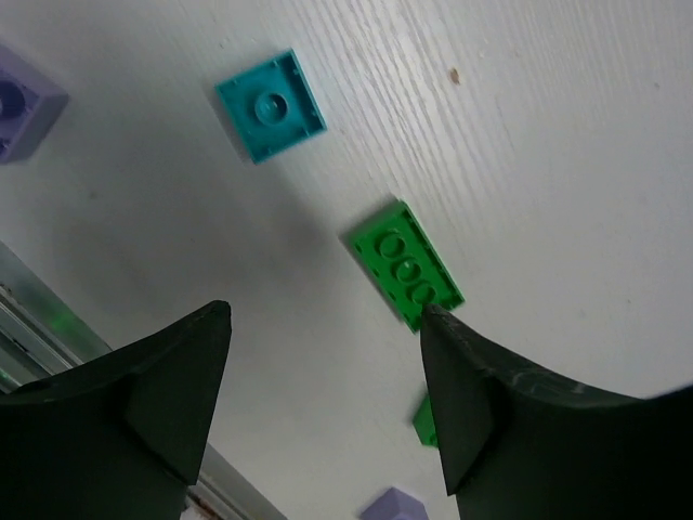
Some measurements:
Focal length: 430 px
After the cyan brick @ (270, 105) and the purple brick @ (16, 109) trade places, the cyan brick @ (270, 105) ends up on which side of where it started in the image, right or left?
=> left
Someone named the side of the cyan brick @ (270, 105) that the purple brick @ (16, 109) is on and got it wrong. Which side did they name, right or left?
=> right
